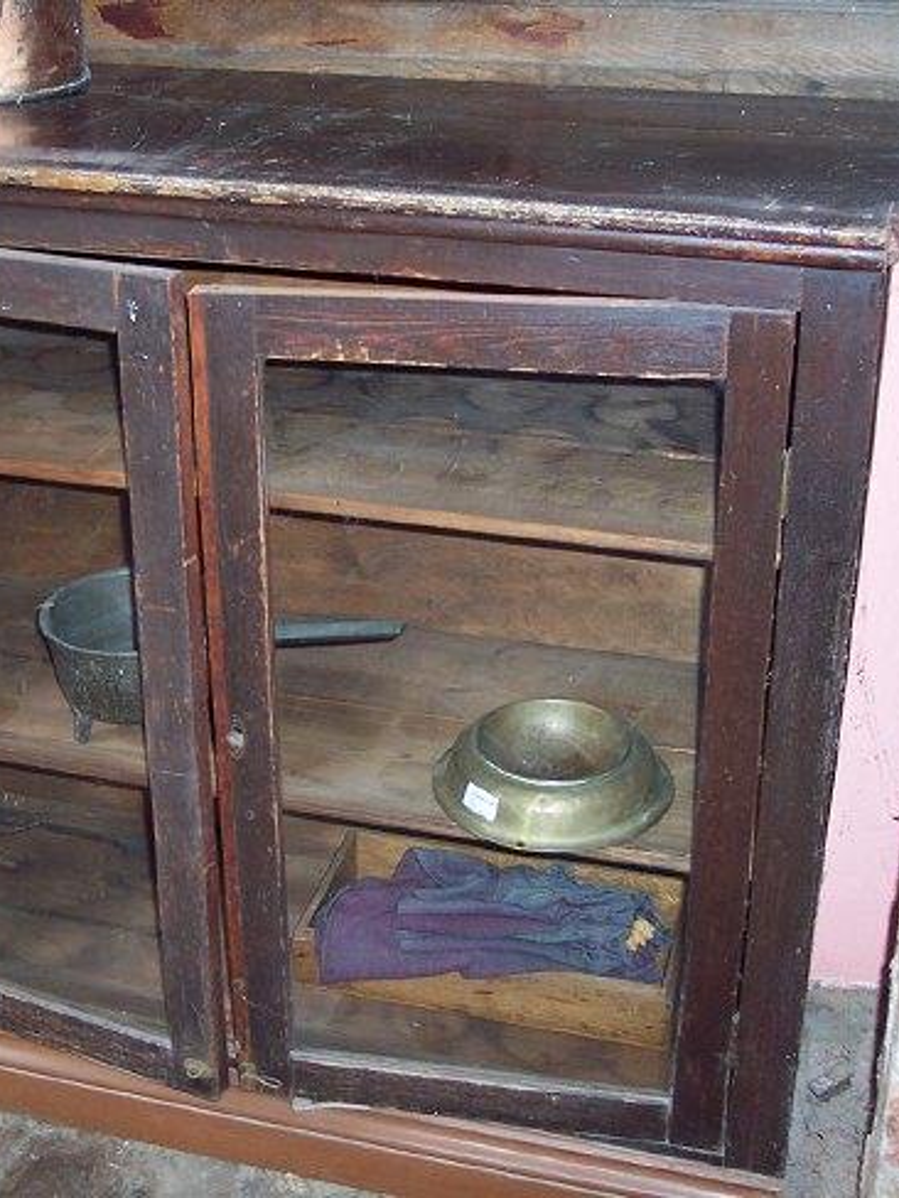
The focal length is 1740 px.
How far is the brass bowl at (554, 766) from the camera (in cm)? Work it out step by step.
Opposite edges: (433, 776), (673, 776)
Real size ≈ 24.9 cm
Apparent size = 673 - 433 = 240 px
Depth = focal length · real size / apparent size = 1740 · 24.9 / 240 = 180.5 cm
